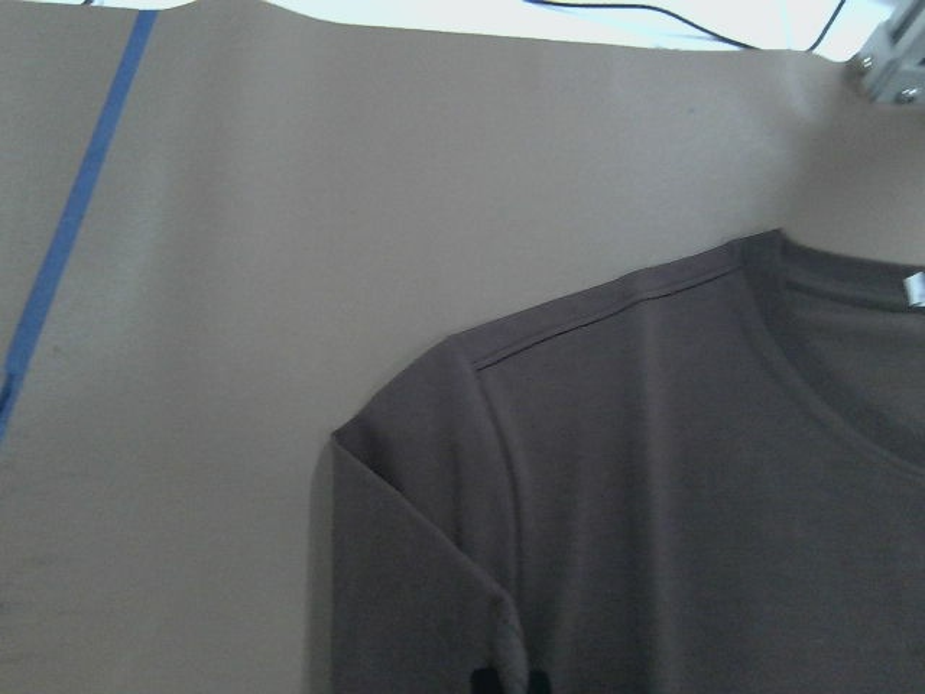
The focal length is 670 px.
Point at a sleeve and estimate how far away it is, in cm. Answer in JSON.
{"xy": [399, 567], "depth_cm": 21.4}
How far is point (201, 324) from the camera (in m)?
0.274
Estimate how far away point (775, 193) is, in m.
0.316
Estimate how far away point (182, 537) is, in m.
0.239
